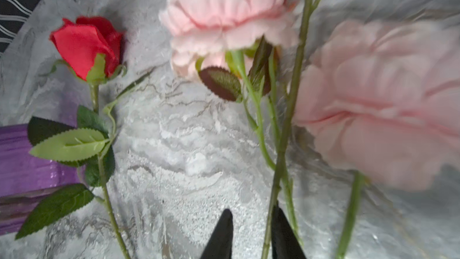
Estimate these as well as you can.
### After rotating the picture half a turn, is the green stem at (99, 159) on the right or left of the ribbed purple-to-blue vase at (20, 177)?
Left

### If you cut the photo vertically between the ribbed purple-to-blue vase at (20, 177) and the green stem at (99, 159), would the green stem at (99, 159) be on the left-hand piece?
No

